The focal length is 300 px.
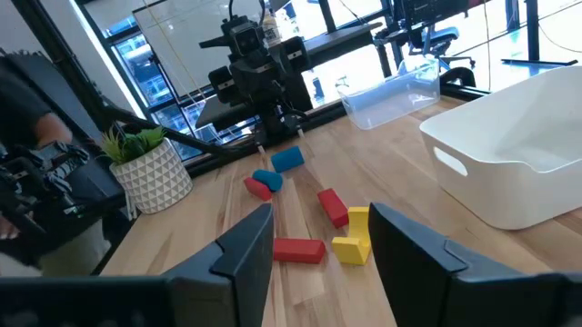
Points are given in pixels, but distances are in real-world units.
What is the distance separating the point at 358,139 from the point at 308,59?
0.618 ft

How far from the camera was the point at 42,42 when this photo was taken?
59.1 centimetres

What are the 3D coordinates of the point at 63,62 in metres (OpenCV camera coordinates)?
(-0.489, -0.215, 0.610)

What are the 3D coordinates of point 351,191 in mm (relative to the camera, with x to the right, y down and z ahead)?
(81, 39, 436)

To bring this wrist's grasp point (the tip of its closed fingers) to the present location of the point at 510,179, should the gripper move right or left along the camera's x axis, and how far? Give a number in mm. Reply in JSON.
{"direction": "right", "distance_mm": 169}

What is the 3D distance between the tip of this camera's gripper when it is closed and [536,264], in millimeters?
236

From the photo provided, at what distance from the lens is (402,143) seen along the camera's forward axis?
50.9 cm

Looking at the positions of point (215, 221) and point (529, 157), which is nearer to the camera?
point (529, 157)

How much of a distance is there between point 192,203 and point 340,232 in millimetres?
370

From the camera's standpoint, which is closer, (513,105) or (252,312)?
(252,312)

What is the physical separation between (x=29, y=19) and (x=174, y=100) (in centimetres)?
302.1

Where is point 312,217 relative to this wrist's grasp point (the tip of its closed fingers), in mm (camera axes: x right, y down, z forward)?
(12, 56, 304)

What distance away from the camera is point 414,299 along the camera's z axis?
0.074 m

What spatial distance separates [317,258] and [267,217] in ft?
0.843

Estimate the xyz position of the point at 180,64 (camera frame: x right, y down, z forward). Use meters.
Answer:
(-1.258, -1.094, 3.178)

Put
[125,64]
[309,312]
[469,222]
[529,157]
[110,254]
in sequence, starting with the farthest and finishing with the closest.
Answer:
[125,64] → [110,254] → [529,157] → [469,222] → [309,312]

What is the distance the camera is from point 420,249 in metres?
0.070

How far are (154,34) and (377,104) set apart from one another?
10.498ft

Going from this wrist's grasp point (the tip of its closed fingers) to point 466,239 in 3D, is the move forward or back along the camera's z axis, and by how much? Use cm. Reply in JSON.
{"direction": "forward", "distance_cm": 17.7}

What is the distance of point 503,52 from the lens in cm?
344.4

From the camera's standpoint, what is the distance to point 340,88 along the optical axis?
0.670 meters

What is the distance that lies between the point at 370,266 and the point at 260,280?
0.245 m

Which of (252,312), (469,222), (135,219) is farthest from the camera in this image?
(135,219)

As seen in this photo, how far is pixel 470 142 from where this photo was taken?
37.7cm

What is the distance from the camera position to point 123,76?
3311 mm

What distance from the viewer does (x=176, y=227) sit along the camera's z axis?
0.542 m
